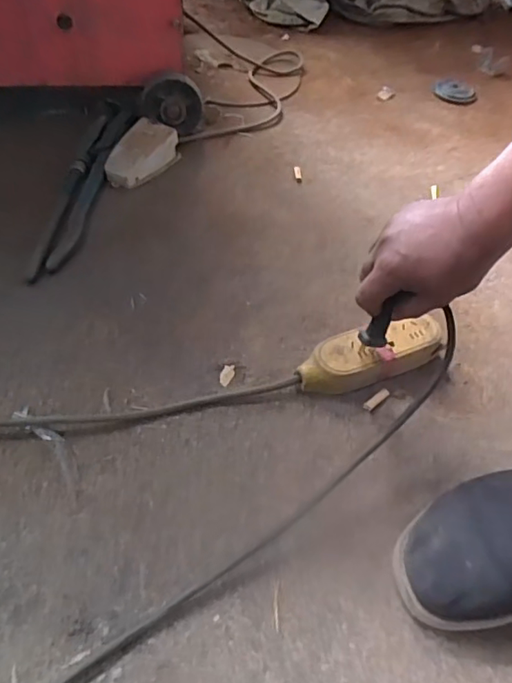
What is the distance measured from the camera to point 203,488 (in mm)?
476

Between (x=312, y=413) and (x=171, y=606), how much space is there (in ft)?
0.724

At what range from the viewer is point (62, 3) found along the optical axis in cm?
72.3

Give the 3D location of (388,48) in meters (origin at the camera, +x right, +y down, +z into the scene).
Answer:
(0.284, -0.631, 1.163)

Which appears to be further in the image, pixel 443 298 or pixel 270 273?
pixel 270 273

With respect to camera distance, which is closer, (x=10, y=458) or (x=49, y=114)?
(x=10, y=458)

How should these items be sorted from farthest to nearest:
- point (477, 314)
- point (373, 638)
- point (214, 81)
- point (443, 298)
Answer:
point (214, 81), point (477, 314), point (443, 298), point (373, 638)

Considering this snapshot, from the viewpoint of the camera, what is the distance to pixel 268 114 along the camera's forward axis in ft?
3.020

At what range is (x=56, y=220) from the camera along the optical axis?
2.240 ft

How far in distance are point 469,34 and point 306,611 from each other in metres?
1.315

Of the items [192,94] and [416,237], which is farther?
[192,94]

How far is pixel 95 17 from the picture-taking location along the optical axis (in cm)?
73.9

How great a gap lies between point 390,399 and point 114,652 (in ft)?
1.104

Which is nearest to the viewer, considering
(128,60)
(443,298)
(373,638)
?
(373,638)

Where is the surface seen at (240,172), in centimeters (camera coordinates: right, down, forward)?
(-2.3, -25.0, 79.5)

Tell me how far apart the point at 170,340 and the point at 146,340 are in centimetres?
2.6

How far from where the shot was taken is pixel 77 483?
0.470 metres

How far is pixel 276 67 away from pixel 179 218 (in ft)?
1.668

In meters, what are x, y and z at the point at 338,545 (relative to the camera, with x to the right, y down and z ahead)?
(0.071, 0.175, 0.459)

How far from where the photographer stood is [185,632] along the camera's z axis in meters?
0.399

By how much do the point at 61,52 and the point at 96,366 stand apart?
0.492 metres

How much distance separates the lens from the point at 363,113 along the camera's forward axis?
3.200 ft

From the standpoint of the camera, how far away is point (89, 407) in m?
0.521
